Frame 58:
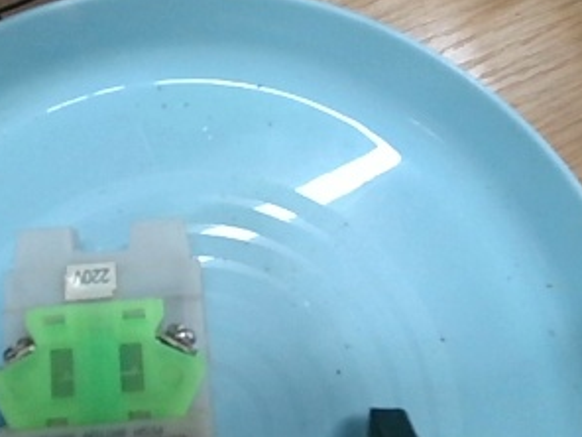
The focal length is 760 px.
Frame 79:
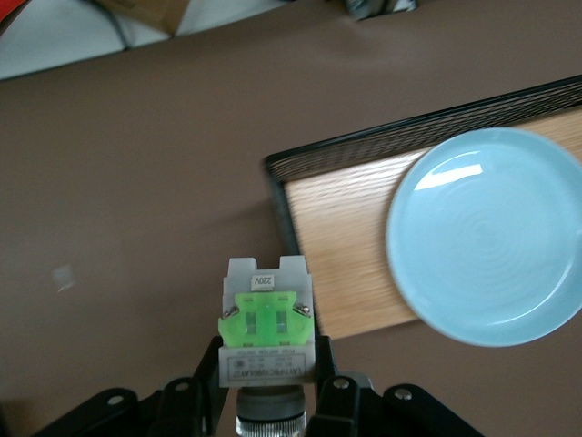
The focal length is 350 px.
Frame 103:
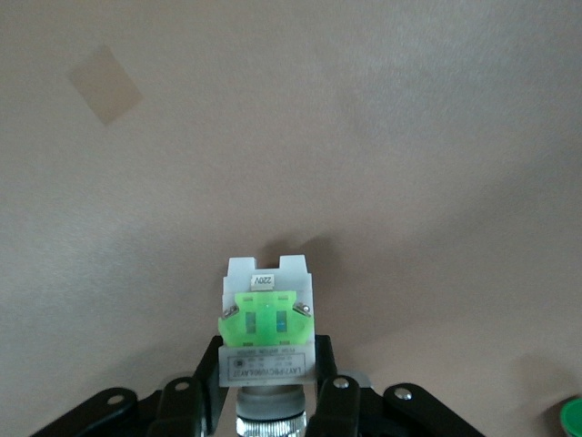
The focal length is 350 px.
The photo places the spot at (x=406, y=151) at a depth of 16cm.
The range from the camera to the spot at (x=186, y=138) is 16cm.
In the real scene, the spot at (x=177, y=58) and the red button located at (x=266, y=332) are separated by 13cm, point to point.
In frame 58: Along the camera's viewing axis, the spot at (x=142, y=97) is 16cm out.
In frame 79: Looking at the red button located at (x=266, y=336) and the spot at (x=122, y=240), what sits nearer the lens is the red button located at (x=266, y=336).
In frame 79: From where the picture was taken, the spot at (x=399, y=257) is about 31cm away.
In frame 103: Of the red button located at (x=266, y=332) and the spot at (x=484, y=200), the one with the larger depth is the spot at (x=484, y=200).
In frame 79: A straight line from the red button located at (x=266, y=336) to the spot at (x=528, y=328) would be 27cm long.
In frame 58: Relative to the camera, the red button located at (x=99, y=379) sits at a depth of 13cm.
